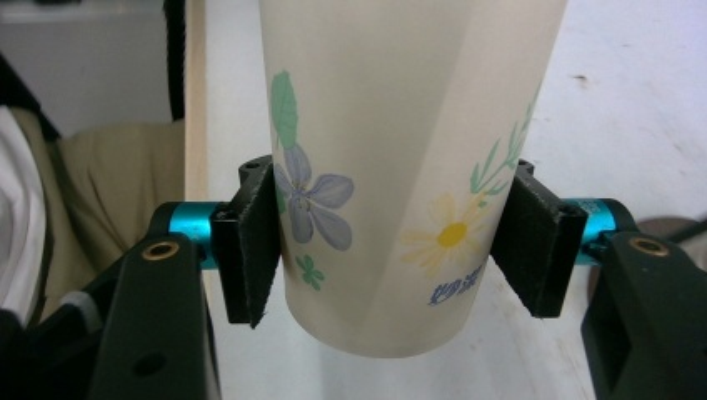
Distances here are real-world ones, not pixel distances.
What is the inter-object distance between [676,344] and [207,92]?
0.250 meters

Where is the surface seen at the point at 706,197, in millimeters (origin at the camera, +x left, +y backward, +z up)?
(-211, -216, 1)

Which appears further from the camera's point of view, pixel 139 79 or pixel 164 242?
pixel 139 79

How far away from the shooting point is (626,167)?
0.733 ft

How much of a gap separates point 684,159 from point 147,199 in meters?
0.393

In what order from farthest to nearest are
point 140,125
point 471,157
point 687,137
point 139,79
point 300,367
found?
point 139,79 > point 140,125 > point 687,137 > point 300,367 > point 471,157

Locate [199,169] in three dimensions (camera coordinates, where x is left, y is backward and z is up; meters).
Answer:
(0.089, -0.210, 0.018)

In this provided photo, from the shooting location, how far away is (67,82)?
1070 mm

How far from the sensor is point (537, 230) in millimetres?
75

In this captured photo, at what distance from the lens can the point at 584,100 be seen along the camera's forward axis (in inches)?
9.74

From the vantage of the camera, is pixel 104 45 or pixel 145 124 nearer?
pixel 145 124

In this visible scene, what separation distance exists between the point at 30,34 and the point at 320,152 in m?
1.578

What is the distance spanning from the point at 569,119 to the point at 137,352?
26.8 centimetres

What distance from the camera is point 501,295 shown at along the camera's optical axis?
18.3cm

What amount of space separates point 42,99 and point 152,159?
1049 mm

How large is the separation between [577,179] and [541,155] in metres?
0.025

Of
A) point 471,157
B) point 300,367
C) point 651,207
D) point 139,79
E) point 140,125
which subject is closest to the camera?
point 471,157

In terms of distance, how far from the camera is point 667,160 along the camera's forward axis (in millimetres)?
227

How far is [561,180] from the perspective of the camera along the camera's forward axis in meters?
0.217

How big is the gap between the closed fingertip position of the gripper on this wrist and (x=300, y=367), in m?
0.094

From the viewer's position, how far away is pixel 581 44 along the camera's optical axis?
274 mm

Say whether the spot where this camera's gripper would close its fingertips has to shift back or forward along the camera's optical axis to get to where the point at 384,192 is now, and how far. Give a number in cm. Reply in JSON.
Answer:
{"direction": "back", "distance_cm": 5.1}

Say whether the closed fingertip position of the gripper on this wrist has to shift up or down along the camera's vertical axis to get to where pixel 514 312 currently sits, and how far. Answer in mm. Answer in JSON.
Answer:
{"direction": "down", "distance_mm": 50}

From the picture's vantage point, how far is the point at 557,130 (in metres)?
0.234

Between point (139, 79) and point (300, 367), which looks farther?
point (139, 79)

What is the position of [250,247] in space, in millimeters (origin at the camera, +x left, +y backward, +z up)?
(21, -74, -10)

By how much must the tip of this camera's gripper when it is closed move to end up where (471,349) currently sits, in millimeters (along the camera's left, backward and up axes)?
(-47, -59, -65)
